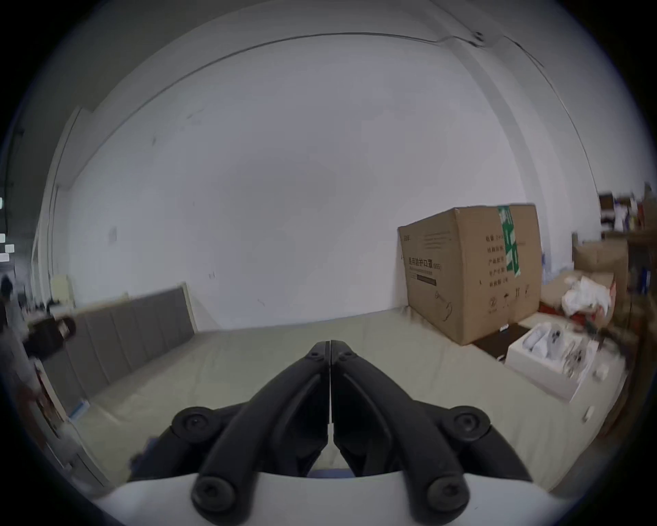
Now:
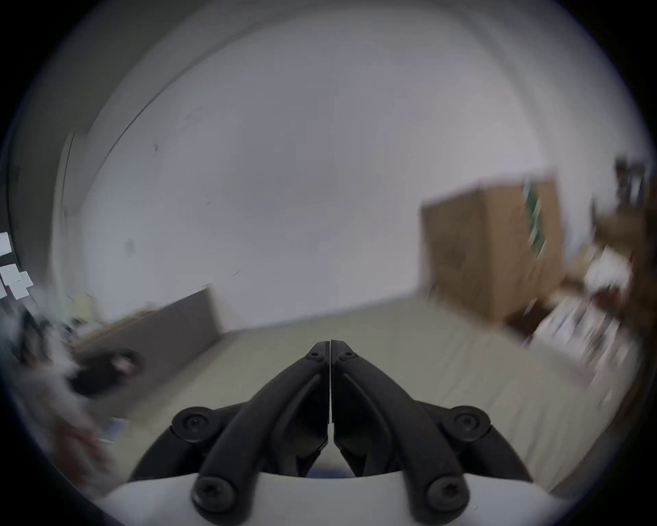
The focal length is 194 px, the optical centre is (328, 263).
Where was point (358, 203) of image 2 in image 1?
[339, 219]
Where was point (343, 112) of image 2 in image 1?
[336, 130]
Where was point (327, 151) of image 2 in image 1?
[315, 165]
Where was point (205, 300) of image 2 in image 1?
[179, 298]
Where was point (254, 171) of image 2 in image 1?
[244, 177]
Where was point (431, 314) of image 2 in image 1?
[401, 334]
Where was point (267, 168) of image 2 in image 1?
[256, 176]
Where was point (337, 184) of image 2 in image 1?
[321, 198]
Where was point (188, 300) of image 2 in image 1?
[162, 295]
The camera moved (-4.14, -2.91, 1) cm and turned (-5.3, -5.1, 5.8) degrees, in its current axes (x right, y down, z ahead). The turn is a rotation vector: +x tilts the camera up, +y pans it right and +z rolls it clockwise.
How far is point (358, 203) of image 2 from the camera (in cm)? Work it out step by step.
Match in image 1: (339, 219)
Lens distortion: small
Without the rotation = (339, 219) rotated by (5.3, 5.1, -5.8) degrees = (351, 197)
Disparity in x = 351 - 358 = -7 px, too small to triangulate
Depth by eye: about 111.2 cm
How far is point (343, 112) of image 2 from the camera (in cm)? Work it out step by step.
Match in image 1: (336, 130)
Lens distortion: too large to triangulate
Depth by eye: about 102.3 cm
